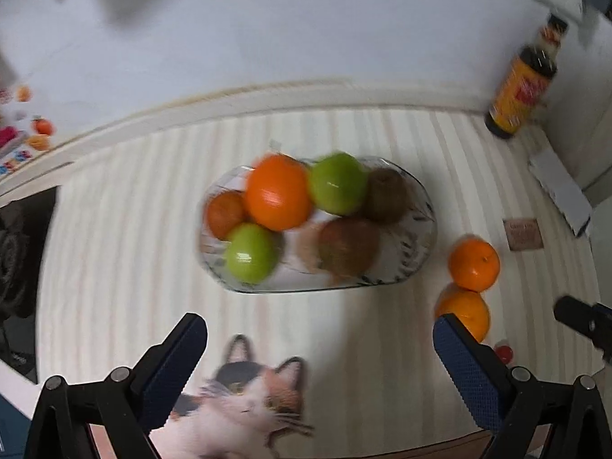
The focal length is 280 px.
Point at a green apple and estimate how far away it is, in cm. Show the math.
Location: (338, 179)
Edges: (338, 152), (338, 214)
Apparent span = 214 - 152 = 62 px
True span ~ 6.0 cm
Depth = focal length * true span / apparent span = 280 * 6.0 / 62 = 27.1 cm
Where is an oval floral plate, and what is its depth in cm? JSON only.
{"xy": [405, 242], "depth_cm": 31.0}
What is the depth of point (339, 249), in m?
0.26
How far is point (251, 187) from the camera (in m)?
0.28
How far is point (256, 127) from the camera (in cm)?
39.3
